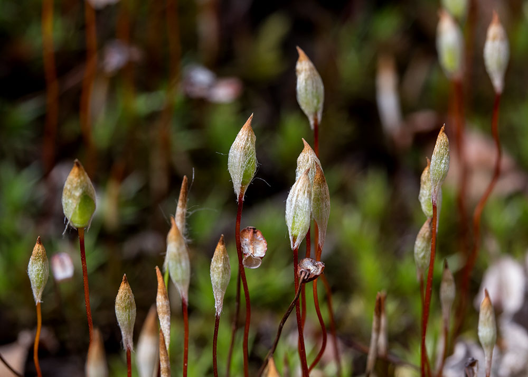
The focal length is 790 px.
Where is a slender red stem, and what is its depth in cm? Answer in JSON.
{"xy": [478, 216], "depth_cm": 8.0}
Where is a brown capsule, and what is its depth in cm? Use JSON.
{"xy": [163, 307], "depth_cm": 5.9}
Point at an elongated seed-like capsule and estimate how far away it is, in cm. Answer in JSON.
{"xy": [242, 159], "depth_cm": 5.9}
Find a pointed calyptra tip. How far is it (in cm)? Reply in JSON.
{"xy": [178, 260], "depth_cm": 5.8}
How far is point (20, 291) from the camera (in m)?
0.090
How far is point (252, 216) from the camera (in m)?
0.106
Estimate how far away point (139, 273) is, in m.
0.095
